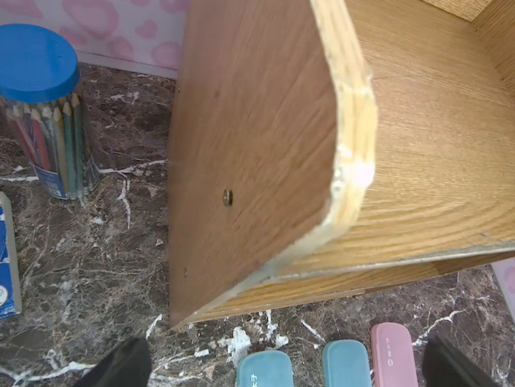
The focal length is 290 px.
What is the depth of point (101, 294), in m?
0.362
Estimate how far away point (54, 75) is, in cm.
24.1
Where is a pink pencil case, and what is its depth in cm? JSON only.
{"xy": [394, 365], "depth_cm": 47.5}
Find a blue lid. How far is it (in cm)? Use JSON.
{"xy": [24, 58], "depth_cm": 23.6}
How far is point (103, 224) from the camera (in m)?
0.393
